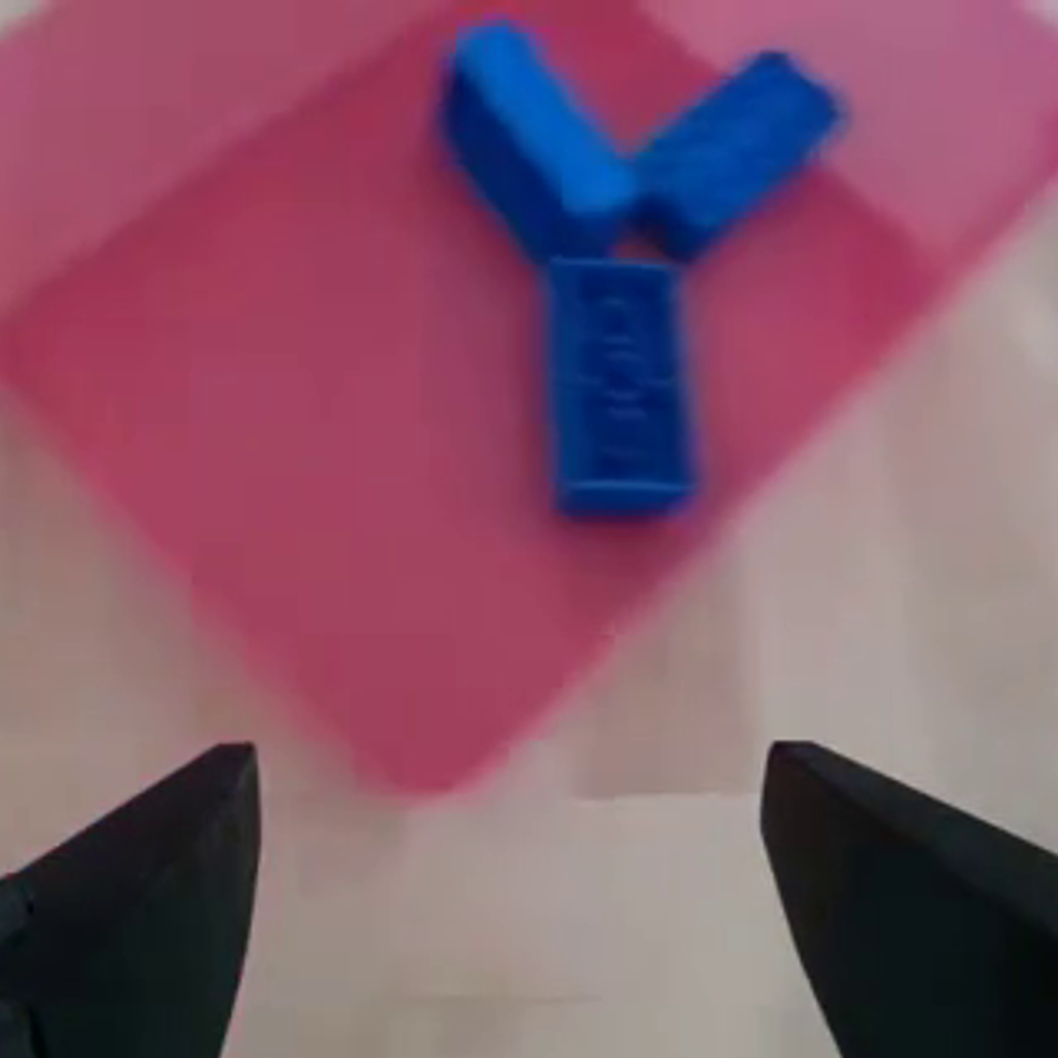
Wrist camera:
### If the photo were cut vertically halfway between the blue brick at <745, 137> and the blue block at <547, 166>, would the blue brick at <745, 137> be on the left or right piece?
right

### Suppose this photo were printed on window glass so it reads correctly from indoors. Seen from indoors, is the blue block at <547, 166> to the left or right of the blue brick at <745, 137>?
left

